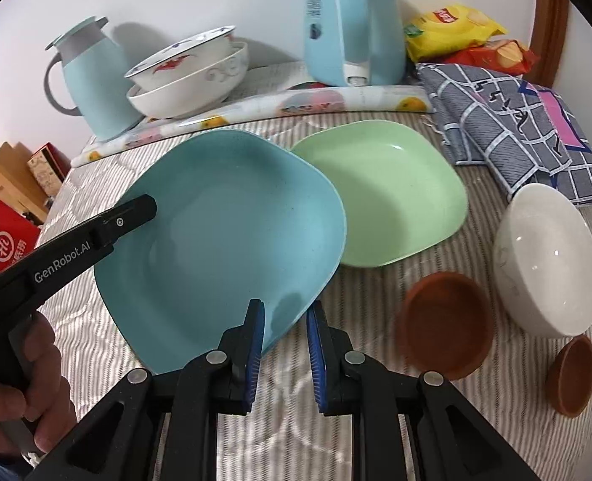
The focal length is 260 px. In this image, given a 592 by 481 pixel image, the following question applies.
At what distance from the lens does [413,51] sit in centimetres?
26.6

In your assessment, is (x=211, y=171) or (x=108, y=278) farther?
(x=211, y=171)

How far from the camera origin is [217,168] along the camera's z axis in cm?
17.0

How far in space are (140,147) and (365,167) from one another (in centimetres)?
32.0

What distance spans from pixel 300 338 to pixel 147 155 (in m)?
0.318

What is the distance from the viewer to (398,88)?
25.1cm

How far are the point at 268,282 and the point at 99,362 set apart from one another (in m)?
0.199

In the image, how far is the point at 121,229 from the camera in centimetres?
12.5

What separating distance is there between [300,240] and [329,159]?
0.400 ft

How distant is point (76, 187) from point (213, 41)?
33.0 centimetres

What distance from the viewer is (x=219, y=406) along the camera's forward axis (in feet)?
0.203

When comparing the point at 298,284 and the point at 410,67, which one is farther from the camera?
the point at 410,67

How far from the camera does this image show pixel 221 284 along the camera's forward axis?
163 mm

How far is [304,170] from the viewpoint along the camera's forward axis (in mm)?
148

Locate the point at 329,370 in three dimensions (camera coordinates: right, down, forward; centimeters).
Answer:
(1.0, 4.0, 7.2)

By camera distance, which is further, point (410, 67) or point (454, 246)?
point (410, 67)

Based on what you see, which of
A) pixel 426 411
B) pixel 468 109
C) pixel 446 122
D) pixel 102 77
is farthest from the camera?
pixel 102 77

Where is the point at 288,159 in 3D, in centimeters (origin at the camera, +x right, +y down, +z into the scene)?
(-0.4, -4.8, 15.1)

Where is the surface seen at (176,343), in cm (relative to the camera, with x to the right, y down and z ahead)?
(-7.5, 6.6, 14.4)

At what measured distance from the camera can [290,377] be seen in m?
0.161

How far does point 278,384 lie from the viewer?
16.0 cm

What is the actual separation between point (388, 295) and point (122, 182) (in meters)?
0.350

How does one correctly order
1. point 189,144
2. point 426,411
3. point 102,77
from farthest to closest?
point 102,77 → point 189,144 → point 426,411
